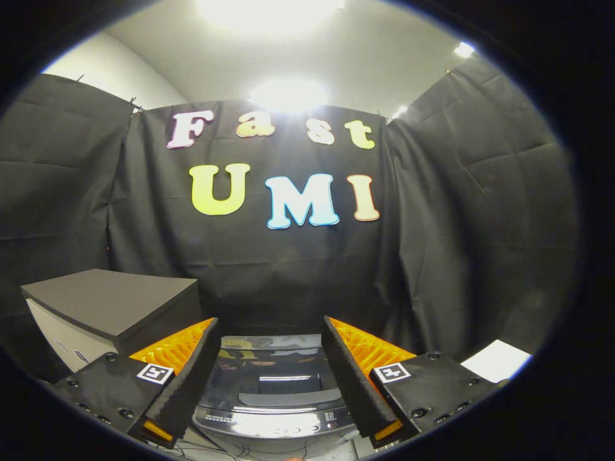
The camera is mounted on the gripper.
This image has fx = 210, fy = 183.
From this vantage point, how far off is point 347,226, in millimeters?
1100 mm
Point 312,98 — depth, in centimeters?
249.6 cm
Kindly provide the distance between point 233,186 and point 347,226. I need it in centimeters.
63.8 cm
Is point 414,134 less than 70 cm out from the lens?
no
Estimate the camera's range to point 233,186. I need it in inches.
39.7 in
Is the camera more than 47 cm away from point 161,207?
yes
